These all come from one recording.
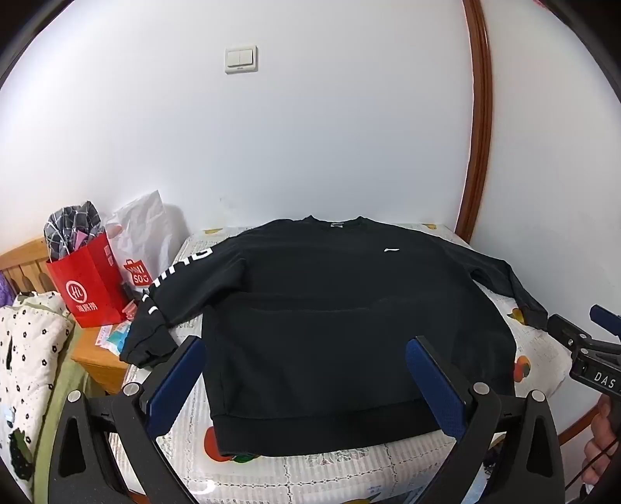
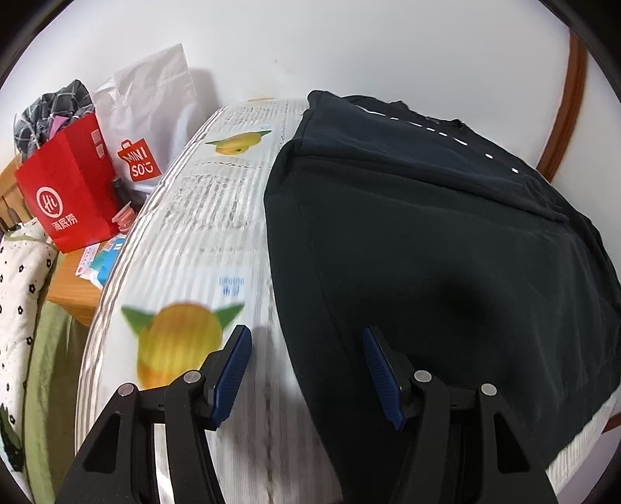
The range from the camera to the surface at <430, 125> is 33.9 cm.
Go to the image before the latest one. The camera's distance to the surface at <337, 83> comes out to 51.5 cm.
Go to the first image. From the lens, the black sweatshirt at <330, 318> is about 37.1 cm away.
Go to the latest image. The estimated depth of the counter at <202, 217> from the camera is 18.2 cm.
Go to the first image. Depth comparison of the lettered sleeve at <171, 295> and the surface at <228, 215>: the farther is the surface at <228, 215>.
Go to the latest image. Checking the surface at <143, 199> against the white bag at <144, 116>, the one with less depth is the white bag at <144, 116>.
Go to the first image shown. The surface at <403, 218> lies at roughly 76.6 cm from the camera.
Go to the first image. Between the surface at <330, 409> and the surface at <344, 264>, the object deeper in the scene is the surface at <344, 264>.
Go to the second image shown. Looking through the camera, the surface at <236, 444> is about 8.9 cm away.
